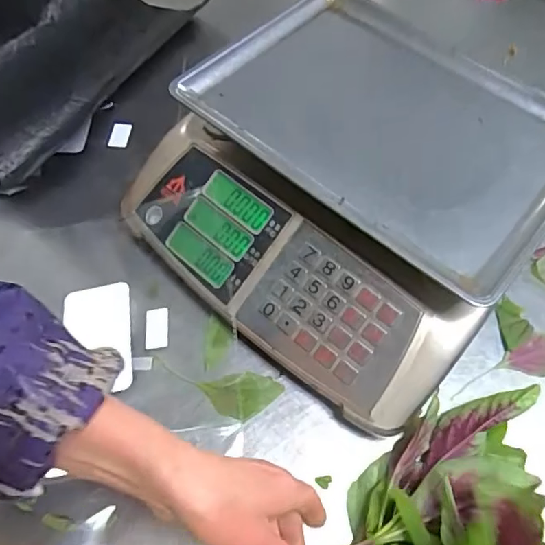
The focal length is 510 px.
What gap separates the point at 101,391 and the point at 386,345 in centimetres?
21.9

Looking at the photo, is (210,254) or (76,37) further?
(76,37)

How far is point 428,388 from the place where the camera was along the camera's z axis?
0.406m

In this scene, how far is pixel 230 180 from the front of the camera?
1.545 ft

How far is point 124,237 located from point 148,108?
18.8 cm

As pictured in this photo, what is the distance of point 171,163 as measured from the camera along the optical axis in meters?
0.501

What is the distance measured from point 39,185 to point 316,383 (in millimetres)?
371

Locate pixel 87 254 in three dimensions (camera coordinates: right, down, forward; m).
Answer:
(-0.180, -0.018, 0.511)

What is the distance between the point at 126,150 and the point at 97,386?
0.366 m

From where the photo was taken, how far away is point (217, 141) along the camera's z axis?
19.27 inches

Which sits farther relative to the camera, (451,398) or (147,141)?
(147,141)

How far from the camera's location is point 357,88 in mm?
491

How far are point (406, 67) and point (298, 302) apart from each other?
254 millimetres

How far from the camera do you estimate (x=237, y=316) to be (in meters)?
0.452

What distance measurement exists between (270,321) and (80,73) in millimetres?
410

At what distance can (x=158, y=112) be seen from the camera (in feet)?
1.990

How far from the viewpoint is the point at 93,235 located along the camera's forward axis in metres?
0.511

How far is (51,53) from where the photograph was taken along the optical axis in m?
0.628

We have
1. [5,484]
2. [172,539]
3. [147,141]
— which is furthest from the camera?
[147,141]

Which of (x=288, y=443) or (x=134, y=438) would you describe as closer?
(x=134, y=438)

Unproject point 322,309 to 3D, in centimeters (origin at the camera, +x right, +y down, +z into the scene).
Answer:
(4.2, 3.1, 42.6)

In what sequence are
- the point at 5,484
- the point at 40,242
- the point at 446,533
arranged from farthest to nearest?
1. the point at 40,242
2. the point at 446,533
3. the point at 5,484

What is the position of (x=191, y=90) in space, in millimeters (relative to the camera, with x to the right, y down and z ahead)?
(-75, -168, 469)
